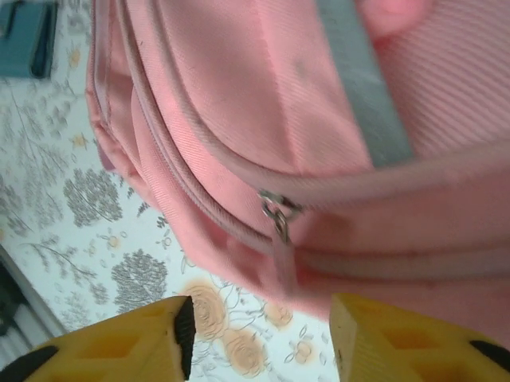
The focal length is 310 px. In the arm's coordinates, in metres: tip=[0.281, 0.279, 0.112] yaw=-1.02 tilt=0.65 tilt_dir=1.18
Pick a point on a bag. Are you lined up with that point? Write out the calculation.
Bag: pixel (305, 185)
Going straight down, the gripper lands at: (281, 294)
Offset right in the picture: about 0.017 m
Offset up in the picture: about 0.035 m
Picture right, in the arm's axes = (cos(yaw), sin(yaw)) = (cos(-1.02), sin(-1.02)) = (0.523, -0.852)
Picture up, in the arm's axes = (-sin(yaw), cos(yaw)) = (0.852, 0.523)
Move = offset right * picture right + offset up * picture up = 0.017 * (0.523, -0.852) + 0.035 * (0.852, 0.523) = (0.039, 0.004) m
Goal = tip + move = (0.281, 0.279) + (0.039, 0.004) = (0.320, 0.283) m
Distance to move = sqrt(0.039^2 + 0.004^2) = 0.039 m
Lined up (within 0.02 m)? 0.039 >= 0.02, so no
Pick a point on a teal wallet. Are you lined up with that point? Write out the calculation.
Teal wallet: pixel (27, 21)
Going straight down, the gripper lands at: (281, 294)
Offset right in the picture: about -0.268 m
Offset up in the picture: about 0.212 m
Picture right, in the arm's axes = (cos(yaw), sin(yaw)) = (cos(-1.02), sin(-1.02)) = (0.523, -0.852)
Picture up, in the arm's axes = (-sin(yaw), cos(yaw)) = (0.852, 0.523)
Move = offset right * picture right + offset up * picture up = -0.268 * (0.523, -0.852) + 0.212 * (0.852, 0.523) = (0.040, 0.339) m
Goal = tip + move = (0.281, 0.279) + (0.040, 0.339) = (0.321, 0.618) m
Distance to move = sqrt(0.040^2 + 0.339^2) = 0.341 m
Lined up (within 0.02 m)? 0.341 >= 0.02, so no
